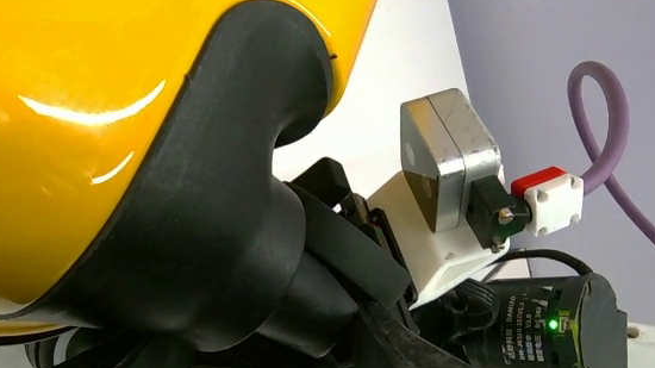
The vertical direction in the picture that takes the yellow shell to the black wheel housing is down.
To line up with the gripper, the yellow shell should be shifted sideways, as seen in the image, to the right.
The black wheel housing sits, compared with the yellow shell, to the right in the photo.
